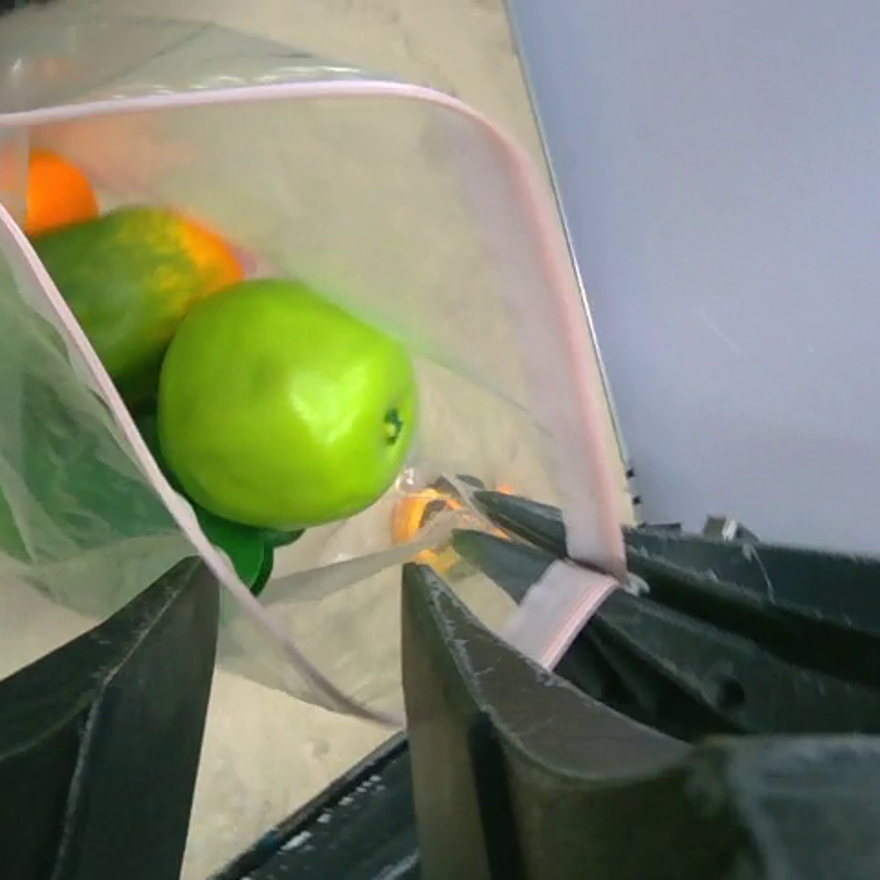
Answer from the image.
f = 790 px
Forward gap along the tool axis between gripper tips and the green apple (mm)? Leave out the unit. 63
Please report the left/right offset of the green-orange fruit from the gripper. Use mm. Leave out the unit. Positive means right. -53
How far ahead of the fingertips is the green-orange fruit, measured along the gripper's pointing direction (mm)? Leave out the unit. 99
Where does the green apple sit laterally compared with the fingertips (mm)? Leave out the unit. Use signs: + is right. -9
